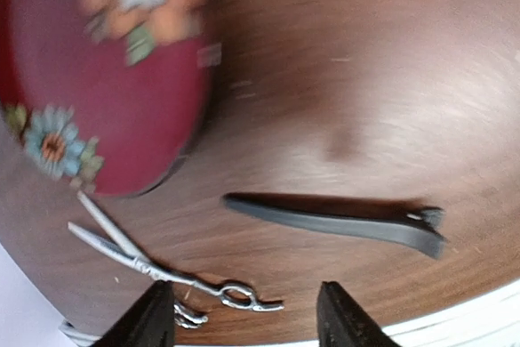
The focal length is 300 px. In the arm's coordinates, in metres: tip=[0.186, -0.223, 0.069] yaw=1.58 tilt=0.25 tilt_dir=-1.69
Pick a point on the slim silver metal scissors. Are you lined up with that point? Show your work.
Slim silver metal scissors: at (125, 253)
Going straight down, the gripper lands at: (276, 199)
Offset right in the image ≈ -0.109 m
Offset up in the image ≈ -0.070 m
Image right, in the arm's axes = (cos(yaw), sin(yaw)) = (cos(1.58), sin(1.58)) = (-0.009, 1.000)
Image up, in the arm's axes = (-sin(yaw), cos(yaw)) = (-1.000, -0.009)
Move = offset right × image right + offset up × image up = -0.109 × (-0.009, 1.000) + (-0.070) × (-1.000, -0.009) = (0.071, -0.108) m
Target = tip + move = (0.186, -0.223) + (0.071, -0.108) = (0.257, -0.331) m
Length of the move = √(0.071² + (-0.108)²) = 0.129 m
Lined up (within 0.02 m)? 0.129 ≥ 0.02, so no
